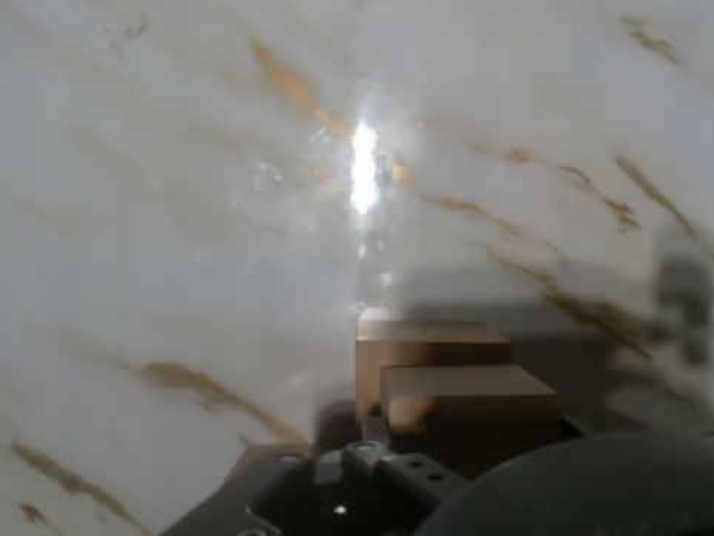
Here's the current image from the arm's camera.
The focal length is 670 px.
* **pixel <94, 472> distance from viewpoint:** 31.8 cm.
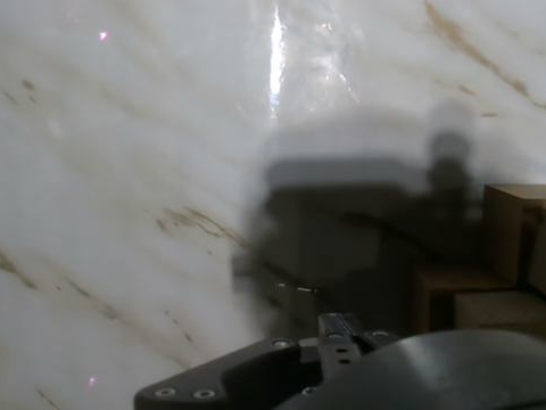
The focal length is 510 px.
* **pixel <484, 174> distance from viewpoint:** 38.5 cm.
